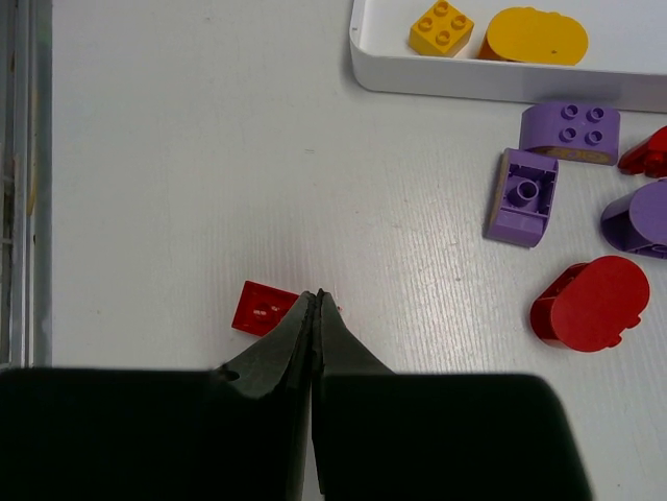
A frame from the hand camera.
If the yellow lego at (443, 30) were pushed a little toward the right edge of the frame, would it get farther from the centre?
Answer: Yes
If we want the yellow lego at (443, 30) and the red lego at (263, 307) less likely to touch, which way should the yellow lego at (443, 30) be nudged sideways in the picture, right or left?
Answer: Right
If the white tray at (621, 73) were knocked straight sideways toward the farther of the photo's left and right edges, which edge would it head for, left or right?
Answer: Left
